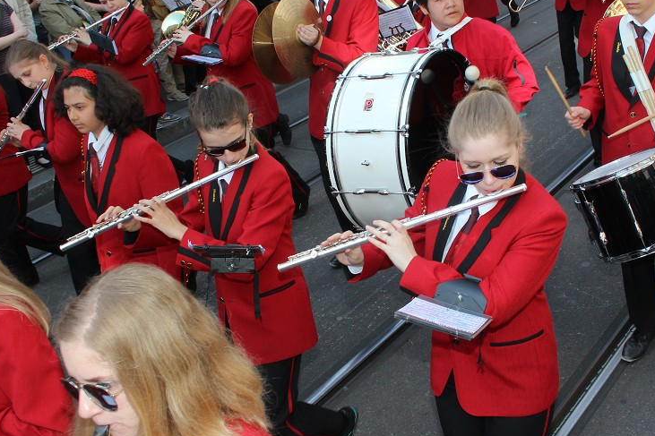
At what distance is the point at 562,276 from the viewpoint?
523 centimetres

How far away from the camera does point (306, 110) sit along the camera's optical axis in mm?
9458

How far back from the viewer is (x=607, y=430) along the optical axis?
3861 mm

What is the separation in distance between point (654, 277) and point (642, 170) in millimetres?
836

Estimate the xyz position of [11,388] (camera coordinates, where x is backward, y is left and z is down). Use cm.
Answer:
(-257, 97, 52)

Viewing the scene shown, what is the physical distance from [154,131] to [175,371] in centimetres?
587

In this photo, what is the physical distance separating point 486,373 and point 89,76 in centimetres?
281

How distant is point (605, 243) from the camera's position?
12.2 feet

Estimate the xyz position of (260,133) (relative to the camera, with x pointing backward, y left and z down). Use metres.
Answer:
(-6.89, 0.57, -0.72)

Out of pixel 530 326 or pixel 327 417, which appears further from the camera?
pixel 327 417

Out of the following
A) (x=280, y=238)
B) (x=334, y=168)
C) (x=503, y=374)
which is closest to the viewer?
(x=503, y=374)

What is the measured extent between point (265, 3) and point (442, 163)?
8256 mm

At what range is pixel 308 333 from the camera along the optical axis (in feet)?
12.0

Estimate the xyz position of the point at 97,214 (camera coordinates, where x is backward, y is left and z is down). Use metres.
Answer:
(-4.37, 1.22, -0.02)

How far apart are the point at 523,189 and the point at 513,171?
93 mm

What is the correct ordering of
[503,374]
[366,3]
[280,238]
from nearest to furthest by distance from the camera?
[503,374], [280,238], [366,3]

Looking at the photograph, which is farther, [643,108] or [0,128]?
[0,128]

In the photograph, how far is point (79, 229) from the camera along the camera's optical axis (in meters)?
5.35

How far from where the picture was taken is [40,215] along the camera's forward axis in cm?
777

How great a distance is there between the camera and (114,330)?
6.34ft

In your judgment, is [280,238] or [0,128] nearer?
[280,238]

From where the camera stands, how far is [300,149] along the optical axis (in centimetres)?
818

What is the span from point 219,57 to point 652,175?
384cm
